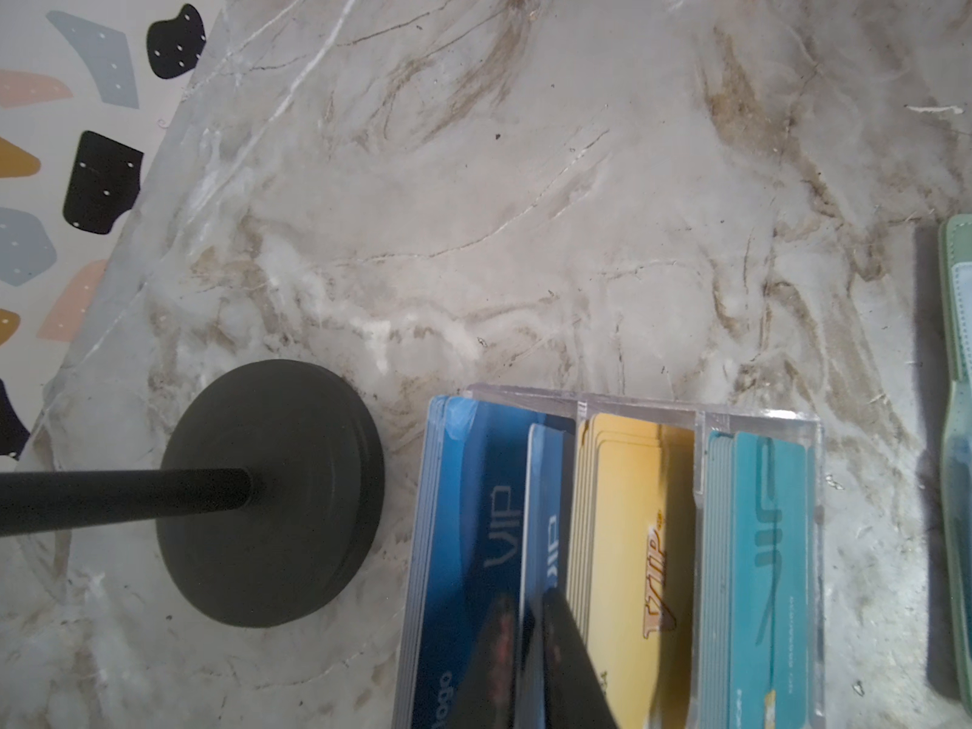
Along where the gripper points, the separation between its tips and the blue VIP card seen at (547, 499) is 1.0 in.
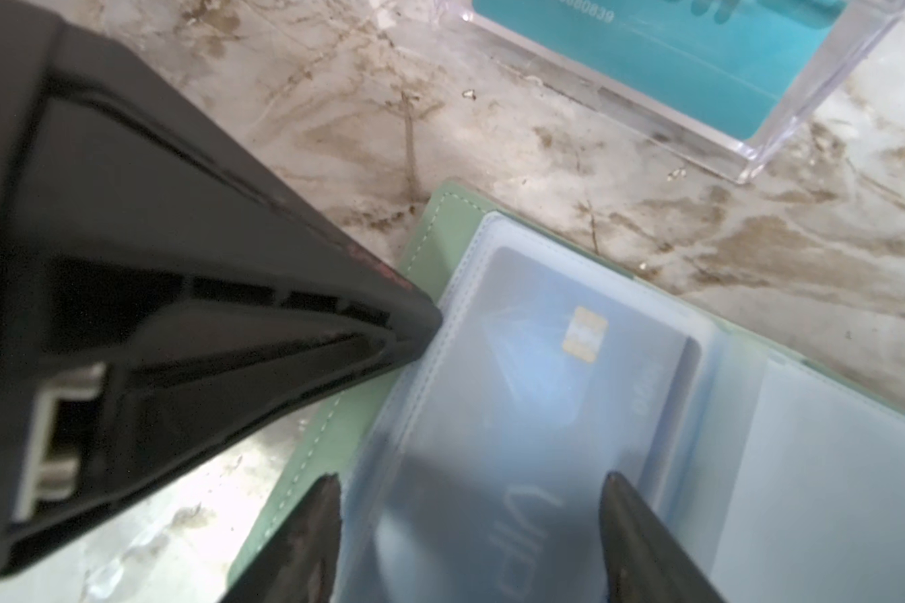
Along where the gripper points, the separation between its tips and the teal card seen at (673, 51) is 2.5 in.
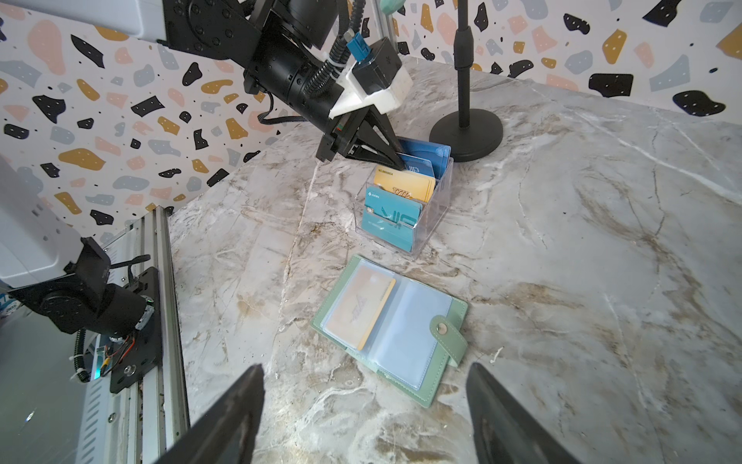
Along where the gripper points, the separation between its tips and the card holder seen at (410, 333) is 5.4 in.
